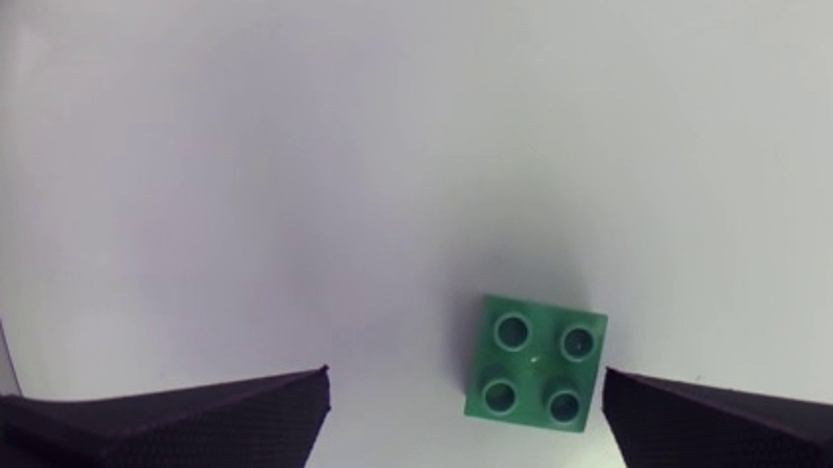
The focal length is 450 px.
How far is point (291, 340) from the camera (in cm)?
12.9
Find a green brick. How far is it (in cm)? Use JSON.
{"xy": [535, 360], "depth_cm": 11.6}
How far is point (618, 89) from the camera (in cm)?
13.1
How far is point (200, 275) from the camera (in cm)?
13.1
